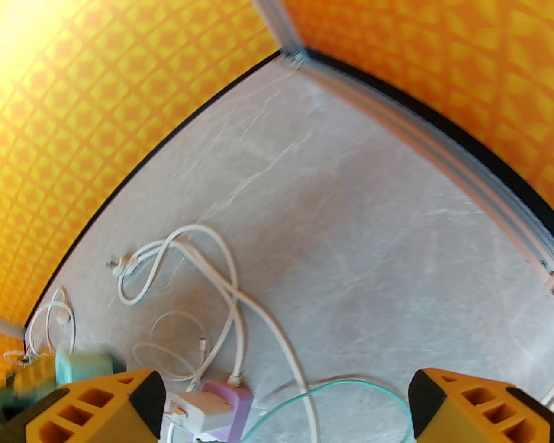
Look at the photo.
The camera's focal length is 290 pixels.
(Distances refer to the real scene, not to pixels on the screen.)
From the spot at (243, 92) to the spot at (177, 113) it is 155 millimeters.
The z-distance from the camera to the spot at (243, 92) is 501 millimeters.
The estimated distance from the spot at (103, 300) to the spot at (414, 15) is 642 millimeters.
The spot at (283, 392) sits 273 millimeters from the camera.
